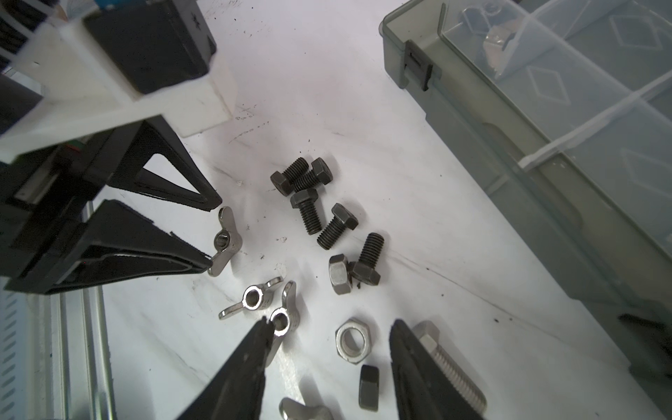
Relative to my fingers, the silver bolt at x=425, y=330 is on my right.
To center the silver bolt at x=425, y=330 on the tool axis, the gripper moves 6.2 cm to the right and 4.7 cm down.
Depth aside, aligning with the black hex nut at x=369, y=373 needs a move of 2.8 cm to the right and 7.5 cm down.
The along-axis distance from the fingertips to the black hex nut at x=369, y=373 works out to 2.6 cm.
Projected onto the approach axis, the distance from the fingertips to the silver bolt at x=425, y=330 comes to 3.3 cm.
